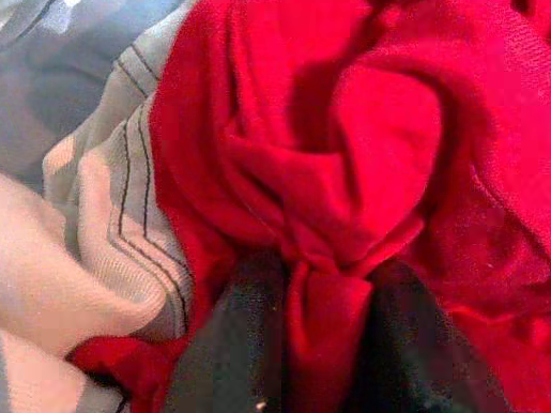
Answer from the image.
Prompt: How far from the camera would you say the surface at (x=142, y=171) is? A rough figure will do.
Response: 11 centimetres

Prompt: Between the surface at (x=409, y=113) and the surface at (x=94, y=199), what's closest to the camera?
Response: The surface at (x=409, y=113)

Prompt: Find the depth of the red garment at (x=314, y=279). A rough figure will do.
Response: 8 centimetres

